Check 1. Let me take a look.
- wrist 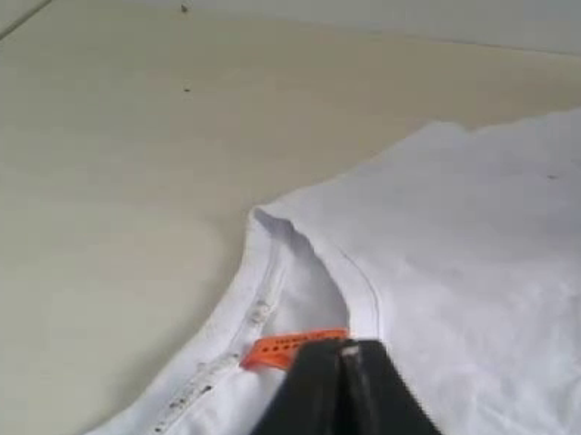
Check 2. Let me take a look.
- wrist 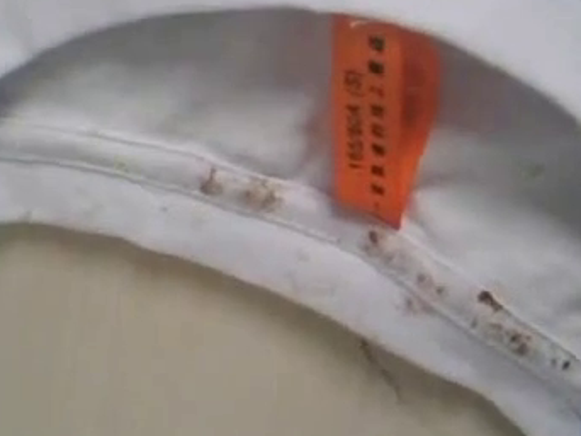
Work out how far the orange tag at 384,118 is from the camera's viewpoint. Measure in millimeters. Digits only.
166
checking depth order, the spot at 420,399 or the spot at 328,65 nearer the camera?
spot at 328,65
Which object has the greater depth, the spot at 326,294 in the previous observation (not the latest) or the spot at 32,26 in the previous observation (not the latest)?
spot at 32,26 in the previous observation (not the latest)
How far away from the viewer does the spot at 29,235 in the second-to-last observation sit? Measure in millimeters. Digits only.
422
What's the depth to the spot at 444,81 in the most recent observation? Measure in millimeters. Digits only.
166
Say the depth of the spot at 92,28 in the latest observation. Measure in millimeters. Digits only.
177
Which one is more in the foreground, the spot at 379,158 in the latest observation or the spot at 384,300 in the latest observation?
spot at 379,158 in the latest observation
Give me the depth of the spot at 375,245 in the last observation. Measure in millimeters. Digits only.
192
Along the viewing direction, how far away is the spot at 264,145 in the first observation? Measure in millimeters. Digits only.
509
